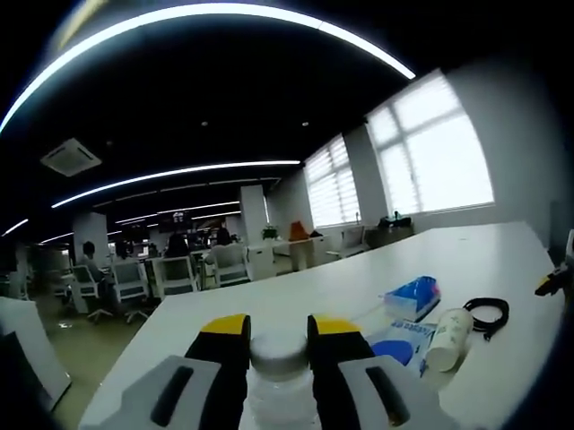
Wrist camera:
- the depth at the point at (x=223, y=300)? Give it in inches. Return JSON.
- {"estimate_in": 27.7}
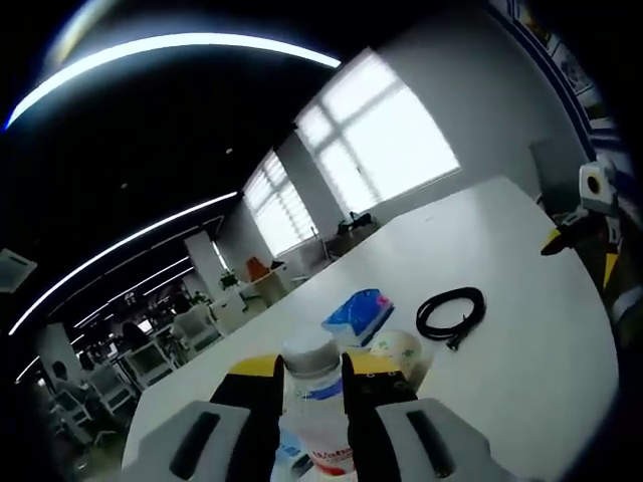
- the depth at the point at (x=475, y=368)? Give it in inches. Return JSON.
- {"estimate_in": 7.2}
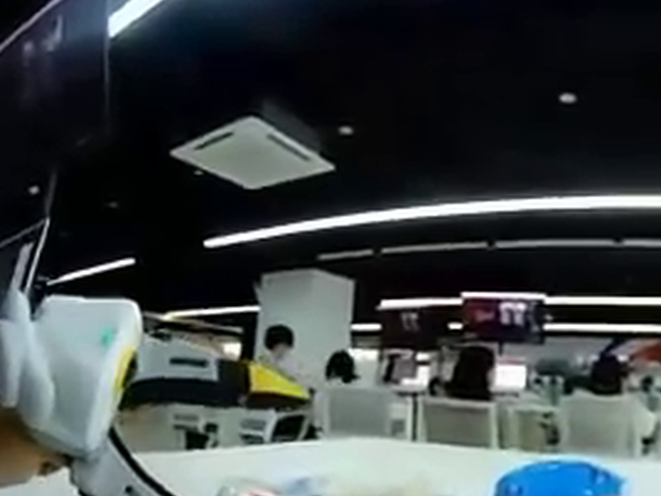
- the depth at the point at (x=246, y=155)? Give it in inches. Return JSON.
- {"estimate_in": 169.1}
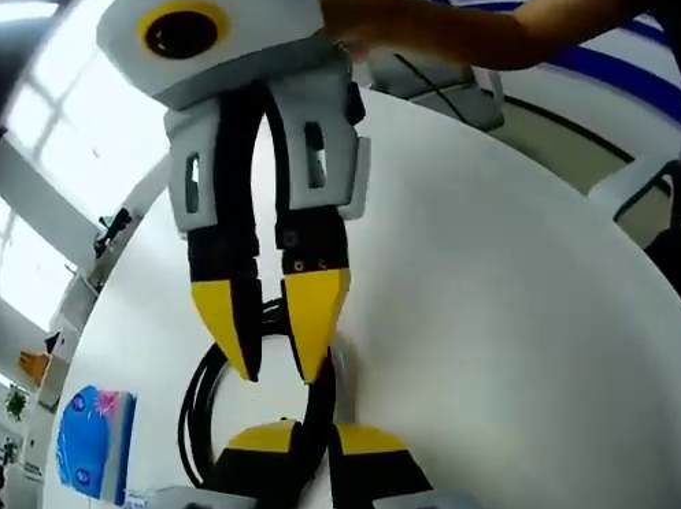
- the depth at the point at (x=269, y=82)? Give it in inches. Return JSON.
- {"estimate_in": 4.0}
